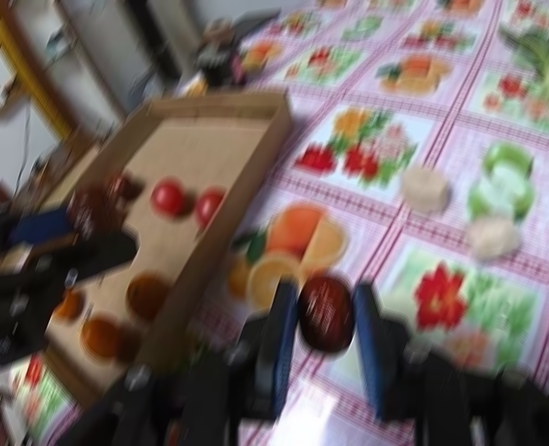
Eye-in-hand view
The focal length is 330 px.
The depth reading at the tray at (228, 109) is 33.1 centimetres.
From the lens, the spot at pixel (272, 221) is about 24.9 centimetres away.
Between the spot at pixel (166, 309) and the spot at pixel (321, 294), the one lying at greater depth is the spot at pixel (166, 309).
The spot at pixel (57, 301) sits 10.8 centimetres from the camera.
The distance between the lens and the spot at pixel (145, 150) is 37.0 centimetres.
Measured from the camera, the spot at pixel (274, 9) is 148.8 centimetres away.
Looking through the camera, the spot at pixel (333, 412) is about 15.5 centimetres away.
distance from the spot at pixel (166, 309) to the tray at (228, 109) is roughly 22.2 centimetres
